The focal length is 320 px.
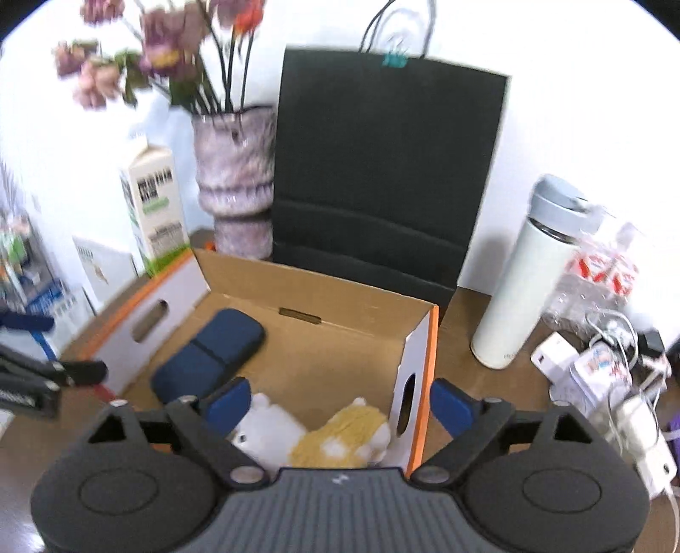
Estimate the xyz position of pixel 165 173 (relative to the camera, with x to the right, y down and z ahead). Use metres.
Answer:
(-0.238, -0.179, 0.351)

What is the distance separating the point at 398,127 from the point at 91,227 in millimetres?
995

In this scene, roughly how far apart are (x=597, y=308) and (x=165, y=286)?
612 millimetres

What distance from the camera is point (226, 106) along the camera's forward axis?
31.0 centimetres

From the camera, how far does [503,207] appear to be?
1.294ft

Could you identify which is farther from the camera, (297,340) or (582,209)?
(297,340)

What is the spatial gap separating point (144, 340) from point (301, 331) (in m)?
0.19

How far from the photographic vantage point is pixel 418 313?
347mm

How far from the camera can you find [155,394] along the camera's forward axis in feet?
0.89

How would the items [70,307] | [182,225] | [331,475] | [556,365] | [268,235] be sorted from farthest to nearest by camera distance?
[70,307], [268,235], [182,225], [556,365], [331,475]

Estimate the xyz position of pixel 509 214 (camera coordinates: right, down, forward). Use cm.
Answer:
(24.2, -13.3, 39.7)

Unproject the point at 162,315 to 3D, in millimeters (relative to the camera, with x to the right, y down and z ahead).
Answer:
(-224, 11, 352)

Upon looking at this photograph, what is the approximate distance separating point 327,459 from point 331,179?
0.29 metres

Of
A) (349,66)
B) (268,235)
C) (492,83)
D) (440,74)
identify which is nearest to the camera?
(492,83)

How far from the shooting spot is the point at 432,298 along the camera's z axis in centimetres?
39.4

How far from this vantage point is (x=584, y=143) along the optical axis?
0.29 meters

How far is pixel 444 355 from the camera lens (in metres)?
0.38

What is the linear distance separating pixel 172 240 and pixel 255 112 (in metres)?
0.22

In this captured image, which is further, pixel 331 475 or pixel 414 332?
pixel 414 332

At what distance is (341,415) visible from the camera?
0.25m

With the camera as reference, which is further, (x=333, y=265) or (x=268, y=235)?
(x=268, y=235)

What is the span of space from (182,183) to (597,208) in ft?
2.37

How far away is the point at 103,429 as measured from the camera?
64 mm
